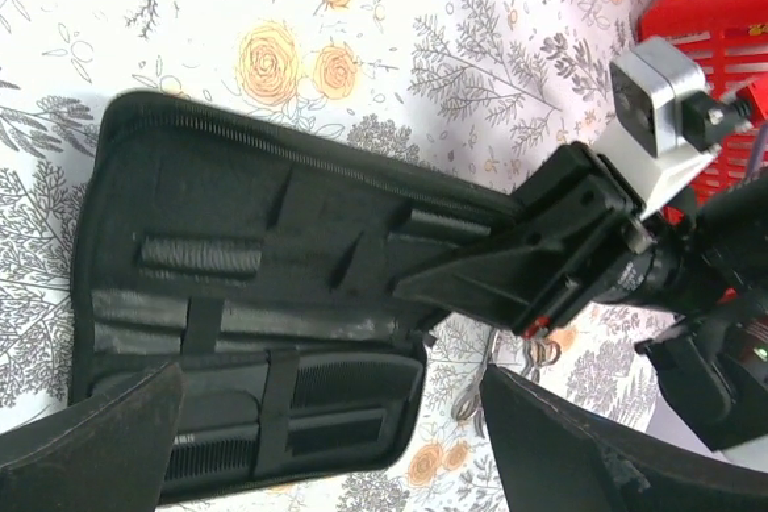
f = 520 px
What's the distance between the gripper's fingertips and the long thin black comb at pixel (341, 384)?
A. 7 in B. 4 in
A
